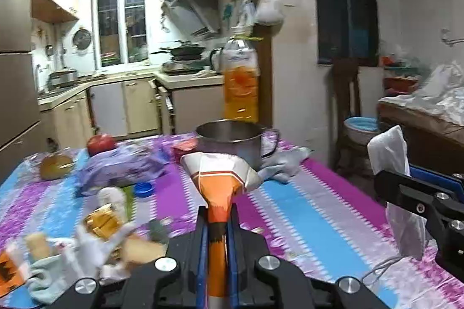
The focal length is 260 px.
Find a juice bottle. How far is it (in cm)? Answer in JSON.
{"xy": [241, 59], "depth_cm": 58.0}
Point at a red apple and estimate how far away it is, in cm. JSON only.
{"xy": [100, 142], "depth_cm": 57.1}
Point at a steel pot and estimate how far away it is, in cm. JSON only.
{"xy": [210, 142], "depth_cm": 47.1}
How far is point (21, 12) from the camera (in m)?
0.785
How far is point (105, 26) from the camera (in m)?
2.974
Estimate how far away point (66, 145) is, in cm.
165.0
